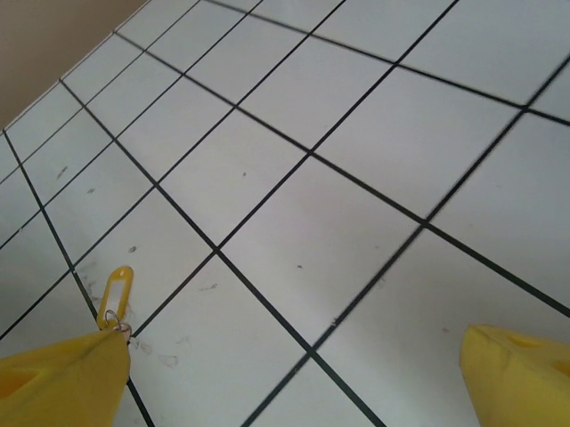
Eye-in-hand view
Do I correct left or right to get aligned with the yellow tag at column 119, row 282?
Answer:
Left.
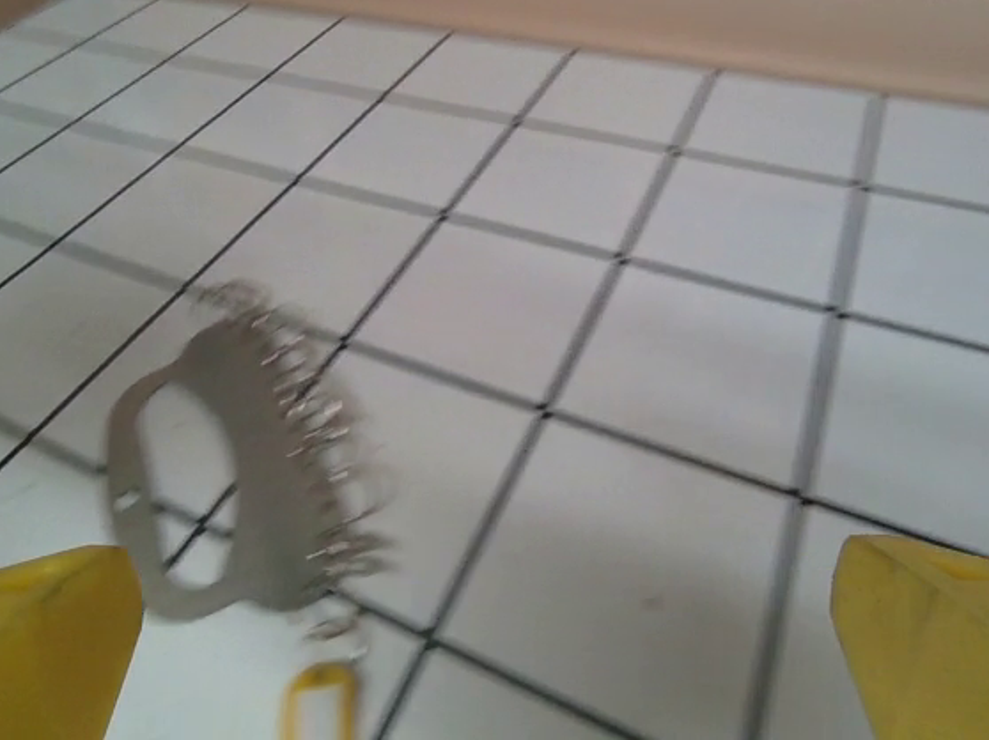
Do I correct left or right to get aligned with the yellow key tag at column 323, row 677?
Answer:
Left.
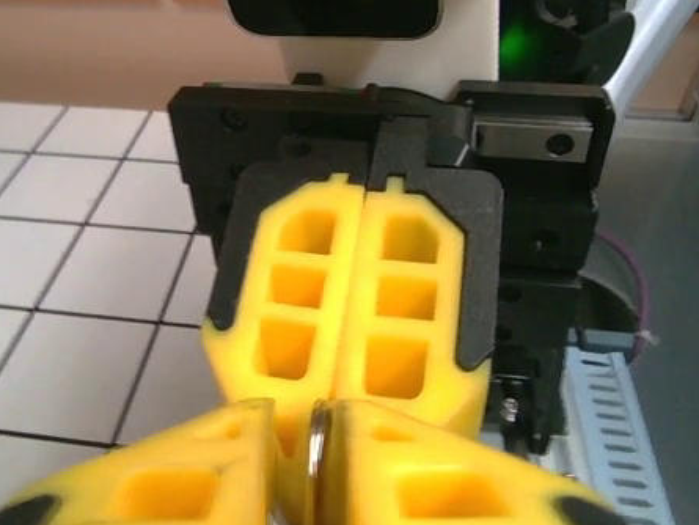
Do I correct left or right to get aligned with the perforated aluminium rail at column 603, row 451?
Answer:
Right.
